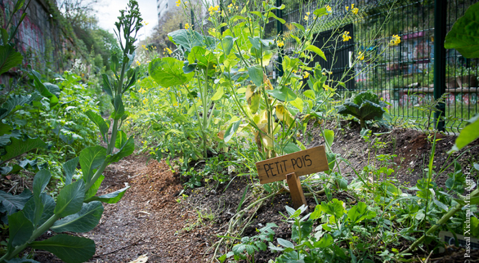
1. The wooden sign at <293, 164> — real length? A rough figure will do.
24 cm, roughly.
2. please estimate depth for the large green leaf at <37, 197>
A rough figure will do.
I'd say 78 cm.
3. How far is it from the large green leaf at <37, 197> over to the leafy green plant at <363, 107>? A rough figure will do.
Somewhere around 201 cm.
